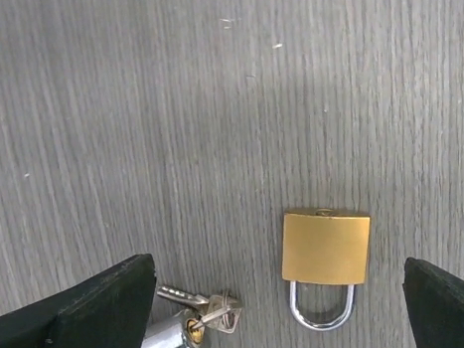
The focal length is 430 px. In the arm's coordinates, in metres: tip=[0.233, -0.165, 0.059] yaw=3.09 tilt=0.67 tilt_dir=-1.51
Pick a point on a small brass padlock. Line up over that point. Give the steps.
Small brass padlock: at (325, 234)
Going straight down, the gripper lands at: (286, 238)
Error right in the picture ≈ 0.017 m
Error up in the picture ≈ 0.002 m
Picture right, in the arm's axes = (cos(yaw), sin(yaw)) = (cos(3.09), sin(3.09)) = (-0.999, 0.052)
Picture up, in the arm's axes = (-sin(yaw), cos(yaw)) = (-0.052, -0.999)
Move = error right * picture right + error up * picture up = 0.017 * (-0.999, 0.052) + 0.002 * (-0.052, -0.999) = (-0.017, -0.001) m
Target = tip + move = (0.233, -0.165) + (-0.017, -0.001) = (0.216, -0.166) m
Length of the move = sqrt((-0.017)^2 + (-0.001)^2) = 0.017 m
Lined up to begin with (within 0.02 m)? 0.017 < 0.02, so yes
